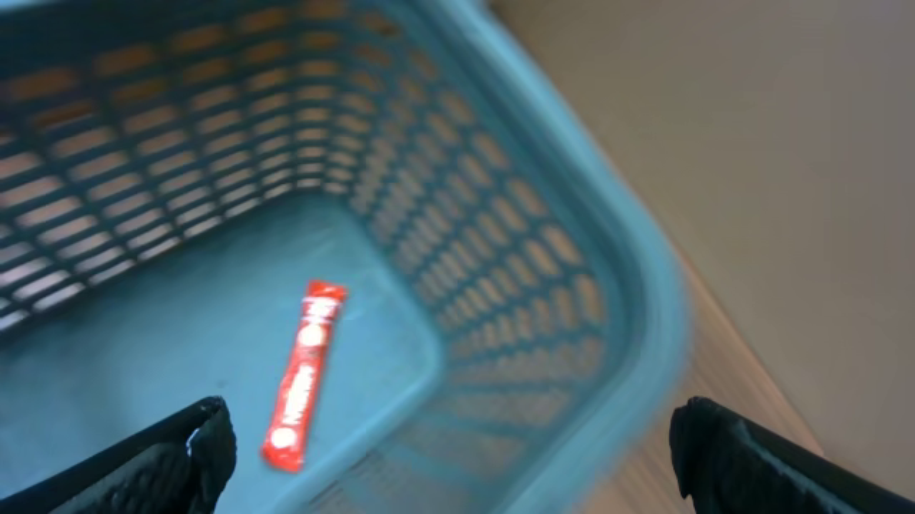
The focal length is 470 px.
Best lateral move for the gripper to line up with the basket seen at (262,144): left.
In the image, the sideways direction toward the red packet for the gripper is left.
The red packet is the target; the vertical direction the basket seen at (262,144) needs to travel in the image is down.
